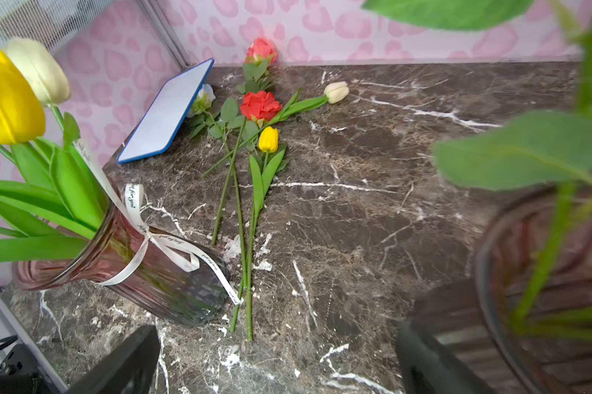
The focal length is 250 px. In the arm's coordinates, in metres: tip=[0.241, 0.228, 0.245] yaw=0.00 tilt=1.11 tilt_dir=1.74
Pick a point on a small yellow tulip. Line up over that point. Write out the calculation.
Small yellow tulip: pixel (268, 139)
Going straight down, the gripper lands at: (339, 372)
Error right in the picture ≈ -0.074 m
Error up in the picture ≈ 0.328 m
Picture right, in the arm's axes = (cos(yaw), sin(yaw)) = (cos(0.00), sin(0.00)) = (1.000, 0.000)
Picture up, in the arm's axes = (-sin(yaw), cos(yaw)) = (0.000, 1.000)
Move = error right × picture right + error up × picture up = -0.074 × (1.000, 0.000) + 0.328 × (0.000, 1.000) = (-0.074, 0.328) m
Target = tip + move = (0.241, 0.228) + (-0.074, 0.328) = (0.167, 0.556) m
Distance to move = √((-0.074)² + 0.328²) = 0.336 m
Lined up before the move (within 0.02 m)? 0.336 ≥ 0.02, so no
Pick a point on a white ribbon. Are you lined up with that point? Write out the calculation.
White ribbon: pixel (134, 203)
Going straight down, the gripper lands at: (339, 372)
Error right in the picture ≈ -0.127 m
Error up in the picture ≈ 0.099 m
Picture right, in the arm's axes = (cos(yaw), sin(yaw)) = (cos(0.00), sin(0.00)) = (1.000, 0.000)
Picture up, in the arm's axes = (-sin(yaw), cos(yaw)) = (0.000, 1.000)
Move = error right × picture right + error up × picture up = -0.127 × (1.000, 0.000) + 0.099 × (0.000, 1.000) = (-0.127, 0.099) m
Target = tip + move = (0.241, 0.228) + (-0.127, 0.099) = (0.114, 0.327) m
Distance to move = √((-0.127)² + 0.099²) = 0.161 m
Lined up (within 0.02 m)? 0.161 ≥ 0.02, so no
